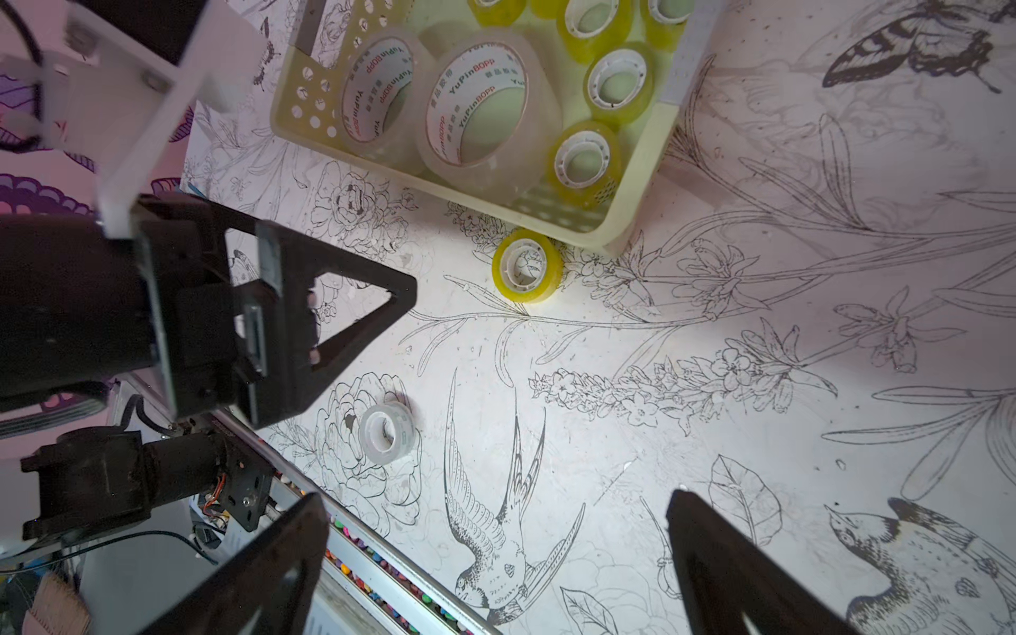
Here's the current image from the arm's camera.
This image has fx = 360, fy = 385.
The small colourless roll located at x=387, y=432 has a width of 5 centimeters.
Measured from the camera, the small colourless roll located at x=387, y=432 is 32 centimeters away.
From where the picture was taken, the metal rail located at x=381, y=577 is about 31 centimeters away.
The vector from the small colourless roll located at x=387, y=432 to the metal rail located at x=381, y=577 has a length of 12 centimeters.
